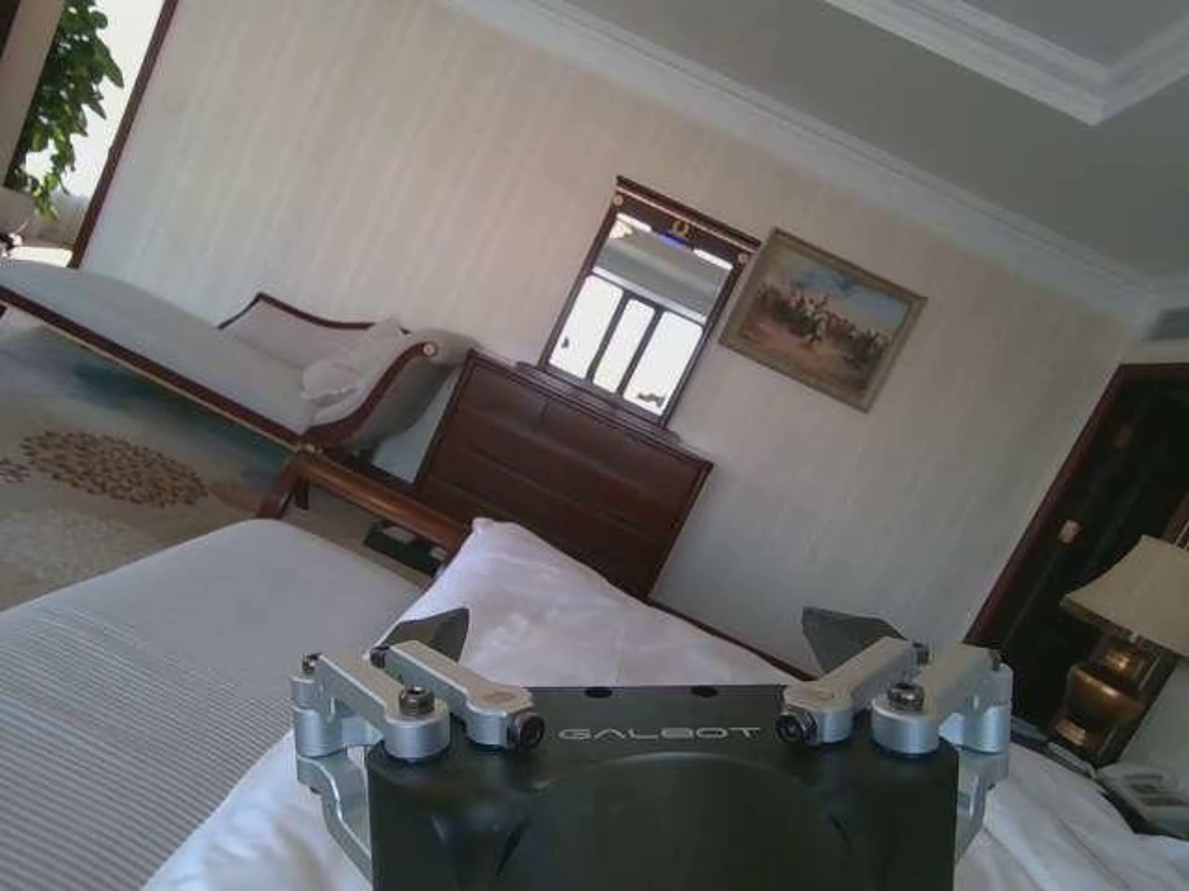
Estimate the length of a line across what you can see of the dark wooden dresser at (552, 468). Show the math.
Real span ≈ 110.1 cm
Opposite edges: (442, 421), (683, 524)
Span in the image = √((683 − 442)² + (524 − 421)²) = 262 px
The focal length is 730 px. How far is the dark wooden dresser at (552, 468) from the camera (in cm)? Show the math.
Distance from the camera = focal length × real span ÷ span in the image = 730 × 110.1 ÷ 262 = 306.8 cm
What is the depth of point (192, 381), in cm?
286.6
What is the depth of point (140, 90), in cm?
343.4
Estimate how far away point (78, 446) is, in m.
2.483
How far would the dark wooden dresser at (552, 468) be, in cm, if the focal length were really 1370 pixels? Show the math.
Distance from the camera = focal length × real span ÷ span in the image = 1370 × 110.1 ÷ 262 = 575.7 cm
